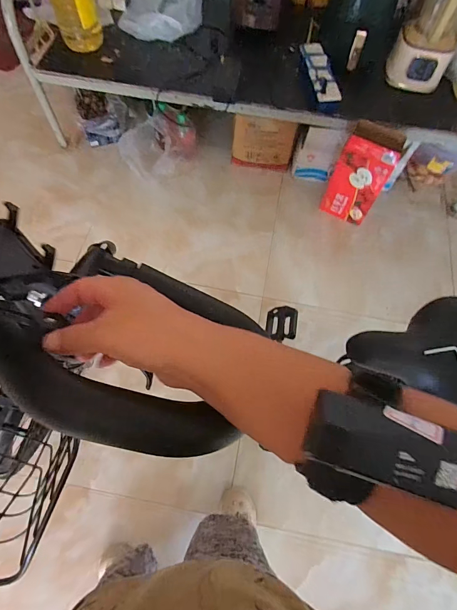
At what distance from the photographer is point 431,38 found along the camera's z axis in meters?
1.29

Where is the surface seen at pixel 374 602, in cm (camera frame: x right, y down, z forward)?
(42.4, 86.4, 103.6)

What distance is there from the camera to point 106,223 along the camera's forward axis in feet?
5.36

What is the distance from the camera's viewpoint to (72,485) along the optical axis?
112.6cm

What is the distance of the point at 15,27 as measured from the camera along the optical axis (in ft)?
4.33

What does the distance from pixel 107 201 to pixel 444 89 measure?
5.056 ft

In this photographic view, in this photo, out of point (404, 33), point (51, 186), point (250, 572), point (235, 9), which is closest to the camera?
point (250, 572)

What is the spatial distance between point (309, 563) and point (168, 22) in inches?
79.26

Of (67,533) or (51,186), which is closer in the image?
(67,533)

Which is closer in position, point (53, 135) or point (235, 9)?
point (235, 9)

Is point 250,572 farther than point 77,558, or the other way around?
point 77,558

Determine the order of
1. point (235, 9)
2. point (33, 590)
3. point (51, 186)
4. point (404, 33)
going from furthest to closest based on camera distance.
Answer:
point (51, 186) > point (235, 9) > point (404, 33) > point (33, 590)

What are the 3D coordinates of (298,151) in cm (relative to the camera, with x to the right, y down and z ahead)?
(32.1, -70.5, 164.3)

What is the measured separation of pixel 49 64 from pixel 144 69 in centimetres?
38.3

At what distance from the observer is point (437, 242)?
1.70m

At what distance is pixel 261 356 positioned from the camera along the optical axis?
215 millimetres

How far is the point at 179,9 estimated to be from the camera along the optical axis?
1467 millimetres

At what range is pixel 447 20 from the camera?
4.062 feet

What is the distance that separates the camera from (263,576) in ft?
1.26

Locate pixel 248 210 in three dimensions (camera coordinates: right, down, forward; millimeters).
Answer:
(94, -454, 1708)

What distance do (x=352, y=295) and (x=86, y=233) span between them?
47.59 inches

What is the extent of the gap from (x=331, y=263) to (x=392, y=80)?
2.594 ft

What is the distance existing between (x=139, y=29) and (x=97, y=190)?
0.68m
